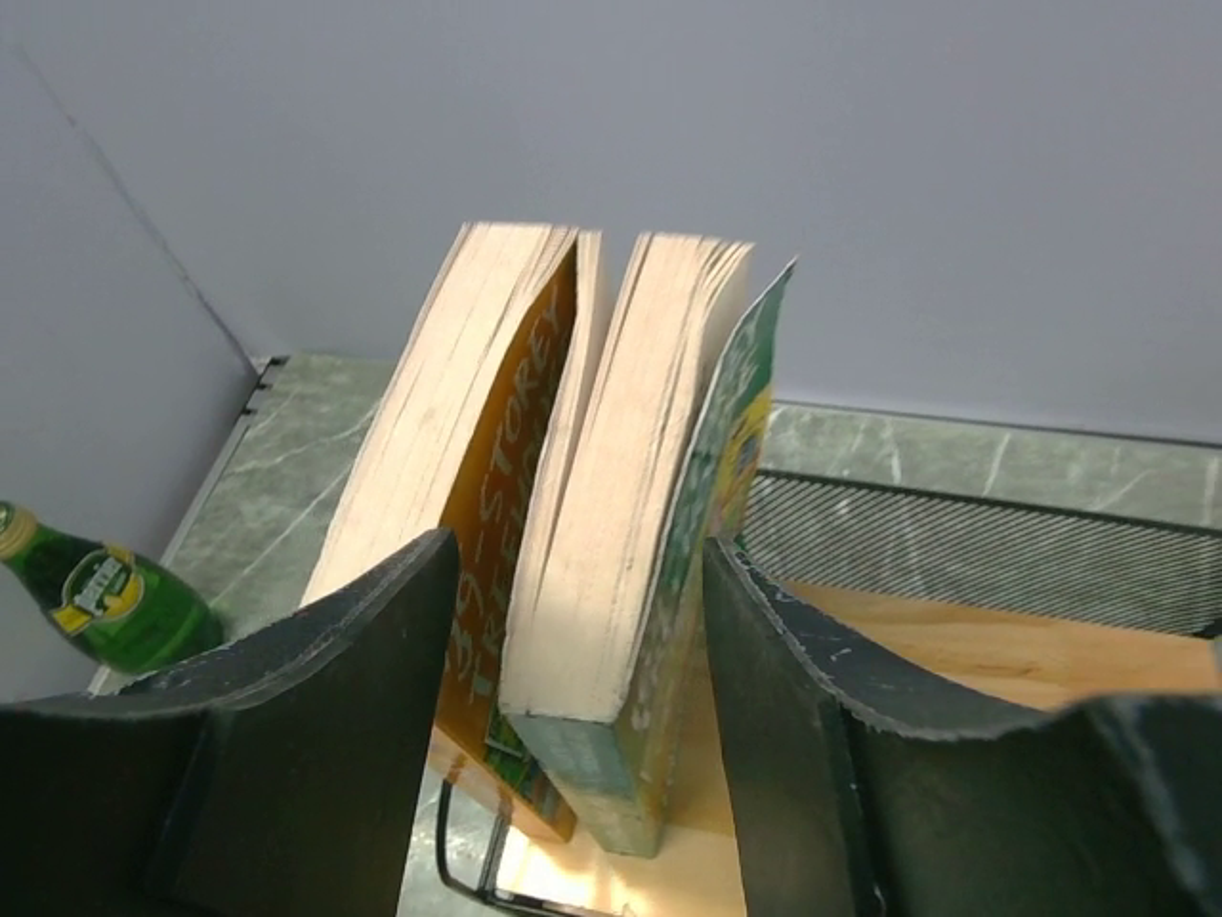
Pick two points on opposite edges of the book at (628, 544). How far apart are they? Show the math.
Real size ≈ 14.9 cm
Opposite edges: (565, 794), (707, 239)
Apparent size = √((707 - 565)² + (794 - 239)²) = 573 px
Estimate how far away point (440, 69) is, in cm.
42.3
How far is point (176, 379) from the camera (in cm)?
61.3
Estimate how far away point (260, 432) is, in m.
0.644
